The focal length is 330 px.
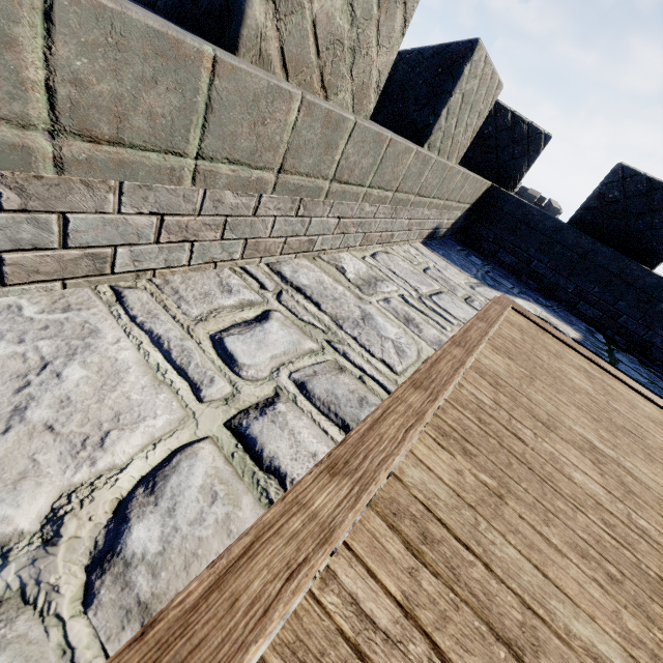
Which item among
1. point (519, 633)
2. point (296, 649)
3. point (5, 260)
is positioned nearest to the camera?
point (296, 649)

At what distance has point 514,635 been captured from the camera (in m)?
1.09

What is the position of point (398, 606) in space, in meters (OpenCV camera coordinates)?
(0.21, 0.84, 1.02)

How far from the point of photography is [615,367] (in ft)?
13.2

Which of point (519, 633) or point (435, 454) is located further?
point (435, 454)

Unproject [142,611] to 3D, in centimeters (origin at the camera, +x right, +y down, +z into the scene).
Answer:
(-44, 66, 78)

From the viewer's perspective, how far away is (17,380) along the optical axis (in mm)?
1057

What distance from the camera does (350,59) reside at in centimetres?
210

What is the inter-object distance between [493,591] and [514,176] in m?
6.39

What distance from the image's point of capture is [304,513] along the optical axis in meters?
1.08

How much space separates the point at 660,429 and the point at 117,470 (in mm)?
4225

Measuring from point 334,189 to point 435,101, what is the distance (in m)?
1.98

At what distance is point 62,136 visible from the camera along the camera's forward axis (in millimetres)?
1086

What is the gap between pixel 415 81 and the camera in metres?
3.45

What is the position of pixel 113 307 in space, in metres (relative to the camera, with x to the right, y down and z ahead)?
(-0.96, -0.11, 1.46)

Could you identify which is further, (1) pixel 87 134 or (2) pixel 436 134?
(2) pixel 436 134

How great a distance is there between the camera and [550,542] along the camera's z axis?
1.47 meters

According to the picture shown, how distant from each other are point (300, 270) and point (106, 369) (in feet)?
4.97

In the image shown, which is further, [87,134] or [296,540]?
[87,134]

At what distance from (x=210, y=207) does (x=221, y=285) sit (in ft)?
1.40

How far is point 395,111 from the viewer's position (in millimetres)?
3637

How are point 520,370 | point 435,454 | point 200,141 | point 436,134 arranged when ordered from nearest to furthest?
point 200,141, point 435,454, point 520,370, point 436,134

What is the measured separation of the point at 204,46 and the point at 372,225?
2.17m
